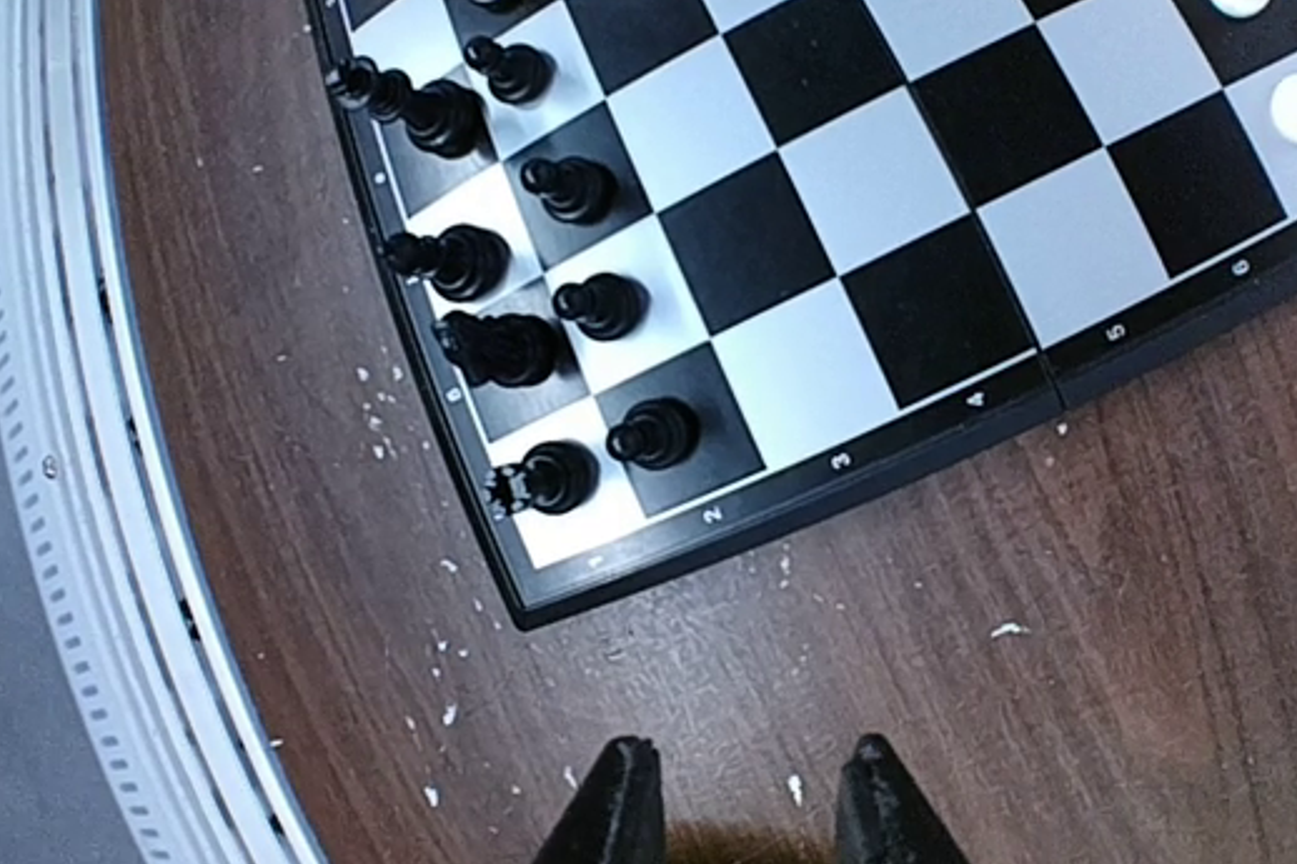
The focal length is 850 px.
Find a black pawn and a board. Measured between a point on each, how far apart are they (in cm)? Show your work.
Black pawn: at (607, 304), depth ~ 18.8 cm
Board: at (947, 154), depth ~ 17.7 cm
Offset across the image ~ 8.1 cm
Depth offset = 18.8 - 17.7 = 1.1 cm
Total distance = sqrt(offset across the image**2 + depth offset**2) = sqrt(8.1**2 + 1.1**2) = 8.2 cm
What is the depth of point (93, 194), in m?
0.279
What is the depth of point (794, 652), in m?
0.198
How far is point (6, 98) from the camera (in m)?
0.306
